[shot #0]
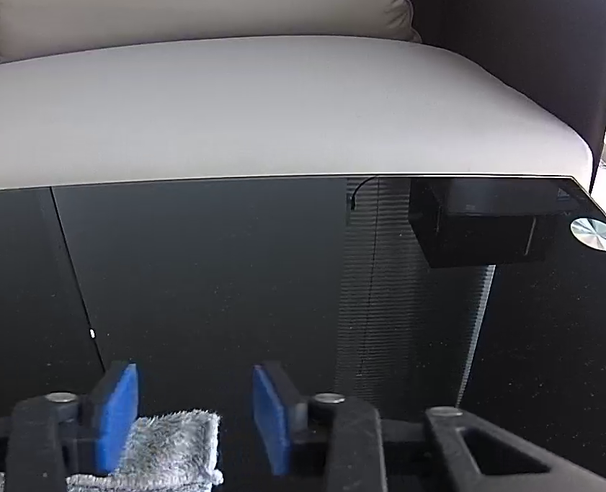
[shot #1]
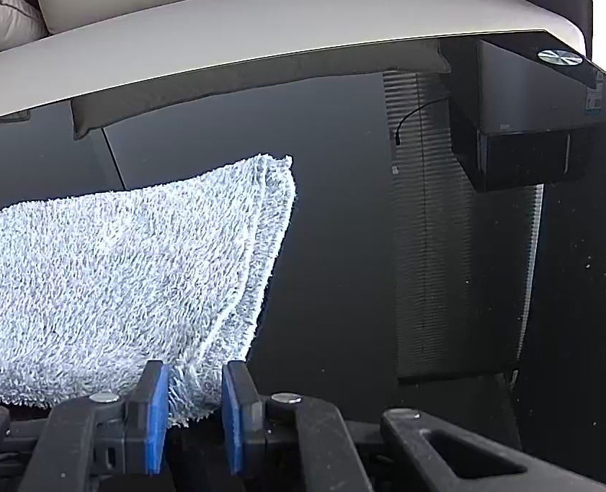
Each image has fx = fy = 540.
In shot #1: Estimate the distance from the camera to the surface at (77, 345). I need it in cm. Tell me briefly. I'd estimate 18.3 centimetres.
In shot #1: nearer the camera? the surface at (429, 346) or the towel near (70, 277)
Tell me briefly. It looks like the surface at (429, 346) is nearer.
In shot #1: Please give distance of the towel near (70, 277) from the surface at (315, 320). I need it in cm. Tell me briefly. Roughly 11.1 centimetres.
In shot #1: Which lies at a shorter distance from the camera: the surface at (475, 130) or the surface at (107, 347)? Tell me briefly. The surface at (107, 347) sits closer.
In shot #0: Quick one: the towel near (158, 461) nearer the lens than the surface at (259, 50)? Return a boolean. true
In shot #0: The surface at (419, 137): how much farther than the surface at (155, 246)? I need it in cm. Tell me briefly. About 25.9 centimetres further away.
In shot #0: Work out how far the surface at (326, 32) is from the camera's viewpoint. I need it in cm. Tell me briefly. Close to 100.6 centimetres.
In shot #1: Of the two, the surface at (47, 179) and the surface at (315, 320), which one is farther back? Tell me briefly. The more distant is the surface at (47, 179).
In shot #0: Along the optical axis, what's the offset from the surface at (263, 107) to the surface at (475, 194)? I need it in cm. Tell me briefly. Looks like -26.4 centimetres.
